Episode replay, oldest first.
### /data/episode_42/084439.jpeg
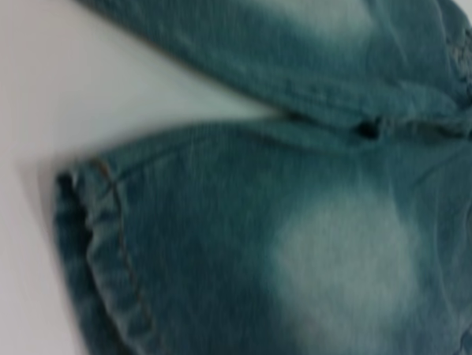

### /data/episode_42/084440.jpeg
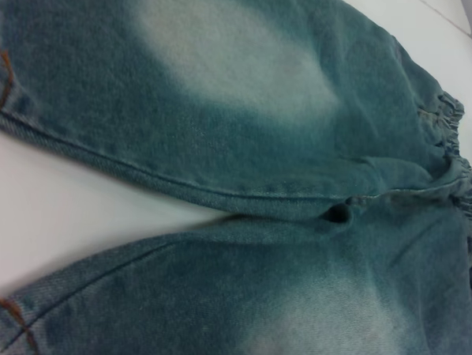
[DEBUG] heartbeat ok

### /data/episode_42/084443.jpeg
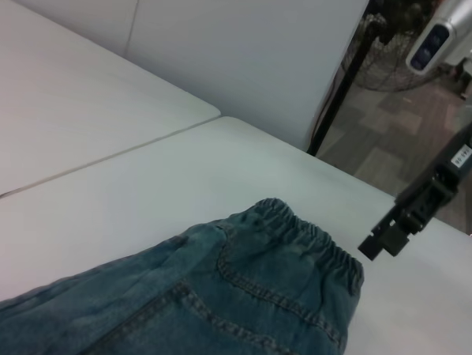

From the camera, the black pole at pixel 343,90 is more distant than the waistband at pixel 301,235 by 125 centimeters.
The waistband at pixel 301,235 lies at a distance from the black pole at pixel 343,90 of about 134 centimeters.
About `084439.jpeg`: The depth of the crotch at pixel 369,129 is 33 centimeters.
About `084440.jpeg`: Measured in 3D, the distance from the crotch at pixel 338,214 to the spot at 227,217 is 9 centimeters.
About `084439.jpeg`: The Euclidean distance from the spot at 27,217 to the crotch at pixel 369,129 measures 23 centimeters.
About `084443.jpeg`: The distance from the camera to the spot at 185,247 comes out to 43 centimeters.
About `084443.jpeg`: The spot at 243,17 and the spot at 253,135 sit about 21 centimeters from each other.
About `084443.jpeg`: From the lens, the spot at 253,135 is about 80 centimeters away.
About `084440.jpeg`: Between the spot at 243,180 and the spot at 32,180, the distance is 11 centimeters.
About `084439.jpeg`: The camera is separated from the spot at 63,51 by 19 centimeters.
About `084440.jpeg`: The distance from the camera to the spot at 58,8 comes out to 22 centimeters.
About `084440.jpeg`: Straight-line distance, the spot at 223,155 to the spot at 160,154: 4 centimeters.
